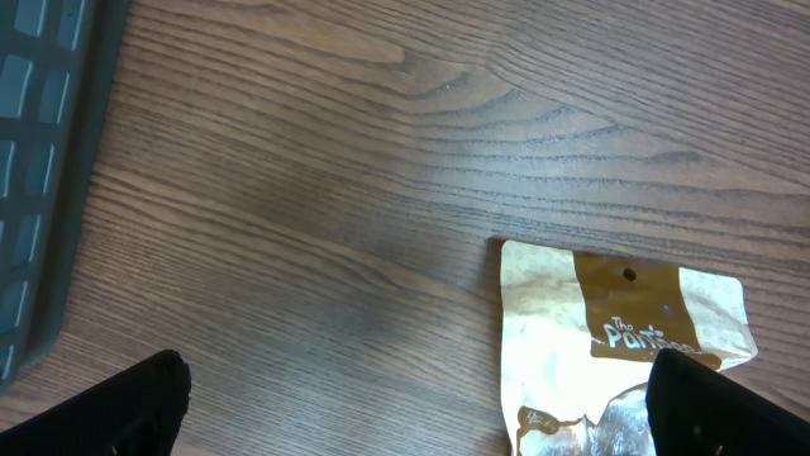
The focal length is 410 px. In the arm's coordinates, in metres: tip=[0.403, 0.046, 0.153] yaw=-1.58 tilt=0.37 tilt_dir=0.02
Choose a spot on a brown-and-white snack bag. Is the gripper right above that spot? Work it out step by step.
Brown-and-white snack bag: at (600, 309)
Going straight down, the gripper lands at: (408, 260)
Gap right in the picture ≈ 0.114 m
Gap up in the picture ≈ -0.025 m
Picture right, in the arm's axes = (cos(yaw), sin(yaw)) = (cos(-1.58), sin(-1.58)) = (-0.009, -1.000)
Picture up, in the arm's axes = (-sin(yaw), cos(yaw)) = (1.000, -0.009)
Move = gap right × picture right + gap up × picture up = 0.114 × (-0.009, -1.000) + (-0.025) × (1.000, -0.009) = (-0.026, -0.114) m
New position = tip + move = (0.403, 0.046) + (-0.026, -0.114) = (0.377, -0.068) m
Distance to move = √((-0.026)² + (-0.114)²) = 0.117 m
Lined up (within 0.02 m)? 0.117 ≥ 0.02, so no
